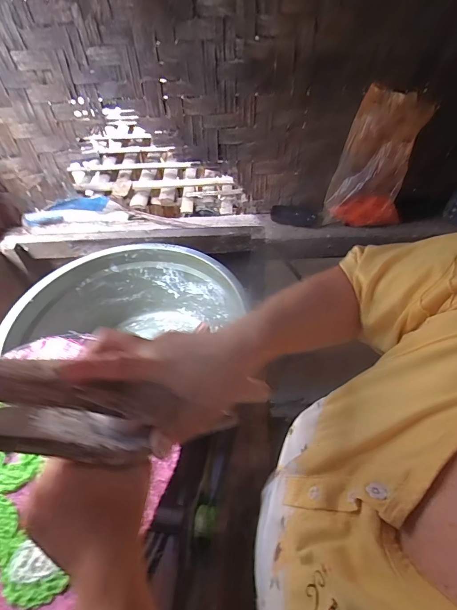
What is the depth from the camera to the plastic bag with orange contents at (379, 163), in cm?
72.2
